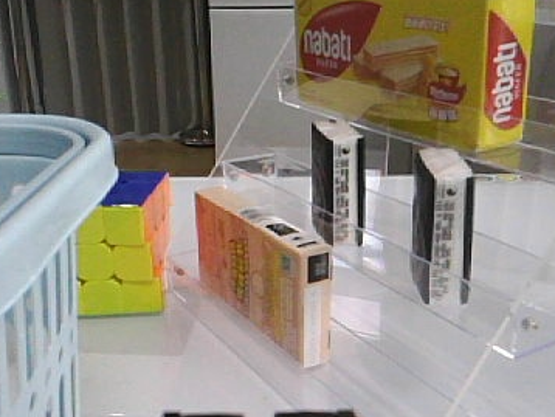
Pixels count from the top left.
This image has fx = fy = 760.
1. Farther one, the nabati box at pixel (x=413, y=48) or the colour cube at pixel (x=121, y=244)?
The farther one is the colour cube.
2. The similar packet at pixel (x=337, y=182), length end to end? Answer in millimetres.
I'd say 79 millimetres.
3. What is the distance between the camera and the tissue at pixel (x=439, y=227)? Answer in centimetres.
40.4 centimetres, roughly.
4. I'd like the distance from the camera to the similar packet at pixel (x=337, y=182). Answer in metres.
The depth is 0.486 metres.
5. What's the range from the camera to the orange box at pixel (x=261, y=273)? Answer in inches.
20.4 inches from the camera.
